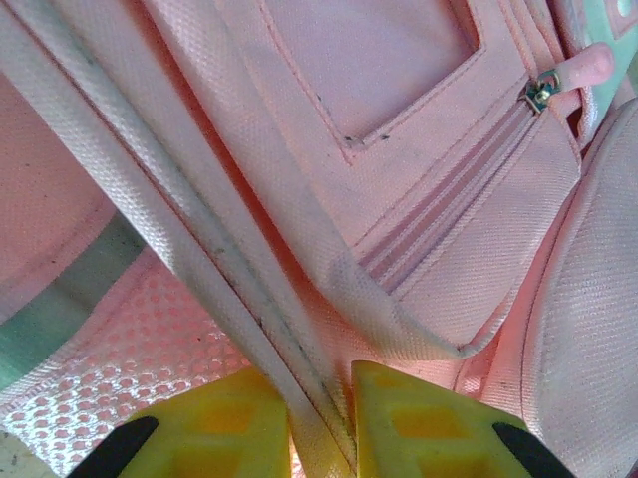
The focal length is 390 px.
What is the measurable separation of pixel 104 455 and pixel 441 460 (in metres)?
0.049

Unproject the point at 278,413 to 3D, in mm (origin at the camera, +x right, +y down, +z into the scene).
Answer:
(-7, 30, 66)

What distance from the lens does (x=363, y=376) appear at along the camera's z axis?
3.11 inches

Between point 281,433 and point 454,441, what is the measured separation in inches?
1.06

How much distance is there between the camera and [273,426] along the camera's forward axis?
6.2 centimetres

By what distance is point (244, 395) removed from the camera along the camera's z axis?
71 mm

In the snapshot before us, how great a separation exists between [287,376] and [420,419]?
1.05 inches

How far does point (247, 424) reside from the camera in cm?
6.3

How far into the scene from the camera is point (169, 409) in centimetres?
6.6

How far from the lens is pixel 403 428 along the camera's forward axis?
6.3 cm

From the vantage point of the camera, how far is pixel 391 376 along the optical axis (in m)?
0.078

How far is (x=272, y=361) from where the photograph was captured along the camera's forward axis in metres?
0.075

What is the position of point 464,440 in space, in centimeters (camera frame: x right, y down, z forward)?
(2.2, 3.1, 5.9)

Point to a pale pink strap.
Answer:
(189,229)
